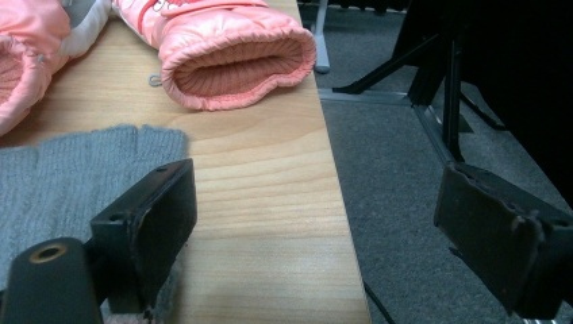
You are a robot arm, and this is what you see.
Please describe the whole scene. A light wood table holds pink padded fabric items with open ends and a grey ribbed knit item. Dark gripper jaws show at the lower left and right of the view. Beyond the table edge there is a grey carpeted floor with metal legs and a black area at the upper right.
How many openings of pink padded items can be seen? Two openings
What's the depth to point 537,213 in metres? Estimated at 0.062 m.
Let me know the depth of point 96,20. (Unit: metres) Roughly 0.225 m.
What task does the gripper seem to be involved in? Handling soft fabric items on a table
